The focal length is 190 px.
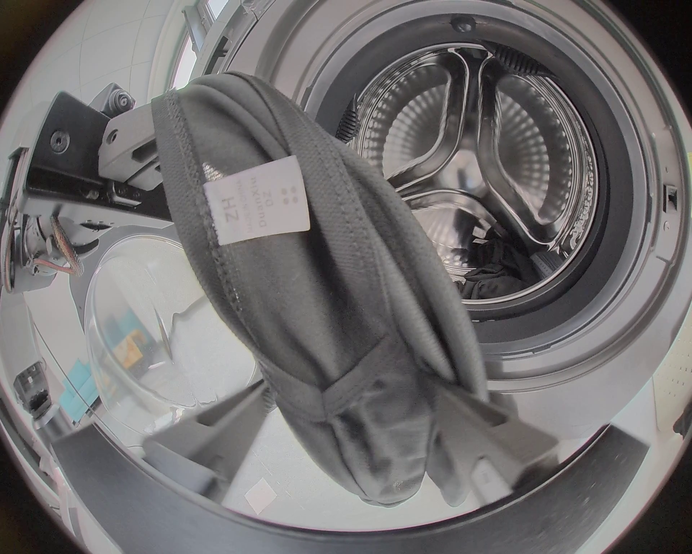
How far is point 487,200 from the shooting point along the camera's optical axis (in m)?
0.311

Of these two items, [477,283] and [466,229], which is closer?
[477,283]

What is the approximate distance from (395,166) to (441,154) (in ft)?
0.379

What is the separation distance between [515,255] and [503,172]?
162 millimetres

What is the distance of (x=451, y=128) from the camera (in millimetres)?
266

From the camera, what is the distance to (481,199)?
1.039 feet

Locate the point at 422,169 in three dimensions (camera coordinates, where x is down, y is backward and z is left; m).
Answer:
(-0.227, -0.347, -0.162)

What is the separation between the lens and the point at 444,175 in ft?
1.066

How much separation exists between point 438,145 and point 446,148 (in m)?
0.017

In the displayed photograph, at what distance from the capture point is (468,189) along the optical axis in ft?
1.045

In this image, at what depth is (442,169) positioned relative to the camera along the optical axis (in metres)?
0.319

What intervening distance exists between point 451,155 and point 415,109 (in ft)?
0.418

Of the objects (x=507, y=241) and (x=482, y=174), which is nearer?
(x=482, y=174)

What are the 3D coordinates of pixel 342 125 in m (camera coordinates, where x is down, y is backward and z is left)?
(-0.157, -0.162, 0.004)

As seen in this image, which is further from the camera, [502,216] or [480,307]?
[502,216]

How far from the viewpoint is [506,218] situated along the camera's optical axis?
30.8 centimetres

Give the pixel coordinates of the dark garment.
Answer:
[324,288]

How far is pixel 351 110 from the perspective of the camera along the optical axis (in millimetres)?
152
